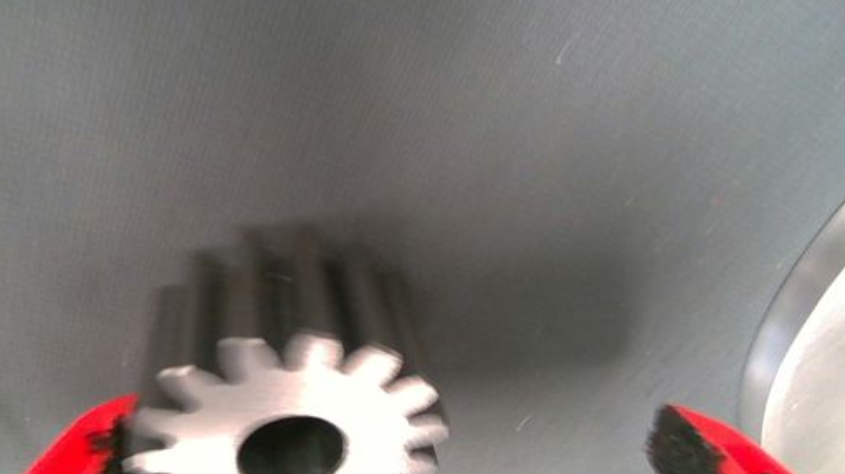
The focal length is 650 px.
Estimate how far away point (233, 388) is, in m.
0.07
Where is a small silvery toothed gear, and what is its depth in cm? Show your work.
Position in the image: (329, 436)
Edge pixels: (158, 361), (444, 423)
Apparent size = sqrt((444 - 158)^2 + (423 - 361)^2) = 293 px
True size: about 3.5 cm
Depth = focal length * true size / apparent size = 650 * 3.5 / 293 = 7.8 cm
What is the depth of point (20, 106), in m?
0.08
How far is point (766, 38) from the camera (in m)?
0.09
